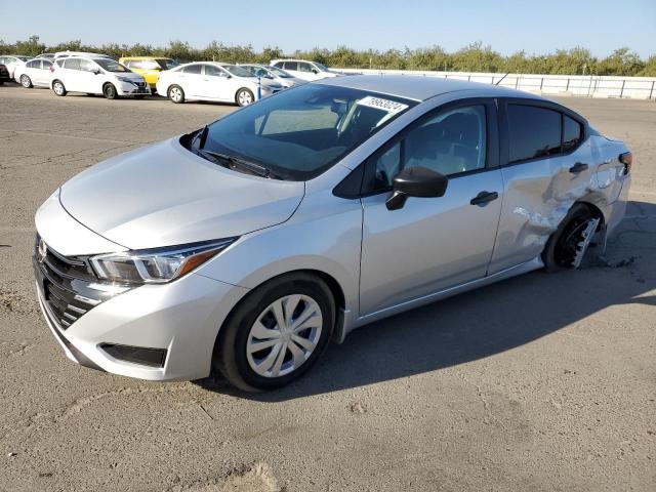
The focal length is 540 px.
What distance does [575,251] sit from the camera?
4.68 metres

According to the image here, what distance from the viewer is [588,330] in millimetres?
3822

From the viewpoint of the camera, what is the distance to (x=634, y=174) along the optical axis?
346 inches

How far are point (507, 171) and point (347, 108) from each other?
120cm

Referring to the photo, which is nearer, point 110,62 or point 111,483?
point 111,483

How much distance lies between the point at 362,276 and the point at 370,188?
0.51 meters

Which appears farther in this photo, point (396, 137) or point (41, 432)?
point (396, 137)

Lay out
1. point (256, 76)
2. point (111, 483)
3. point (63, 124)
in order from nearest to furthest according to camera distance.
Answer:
point (111, 483) → point (63, 124) → point (256, 76)

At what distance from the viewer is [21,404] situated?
2.74 m

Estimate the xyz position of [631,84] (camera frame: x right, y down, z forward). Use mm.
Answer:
(18294, -9718, 32219)

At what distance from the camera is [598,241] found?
5062mm

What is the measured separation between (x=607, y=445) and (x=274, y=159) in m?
2.38

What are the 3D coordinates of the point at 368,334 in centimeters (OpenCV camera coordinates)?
(27, 60, 361)

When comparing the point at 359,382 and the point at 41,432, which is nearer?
the point at 41,432

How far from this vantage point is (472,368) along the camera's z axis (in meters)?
3.30

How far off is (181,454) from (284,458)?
48 centimetres

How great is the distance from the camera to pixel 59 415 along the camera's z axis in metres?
2.68

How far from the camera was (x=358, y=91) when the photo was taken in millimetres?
3732

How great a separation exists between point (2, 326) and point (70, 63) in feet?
66.2

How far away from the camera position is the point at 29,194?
6426 mm

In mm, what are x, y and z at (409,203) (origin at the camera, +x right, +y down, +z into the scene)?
(483, -252, 3170)

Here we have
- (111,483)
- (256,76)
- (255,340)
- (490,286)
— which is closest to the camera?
(111,483)

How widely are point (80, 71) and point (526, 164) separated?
2048 centimetres
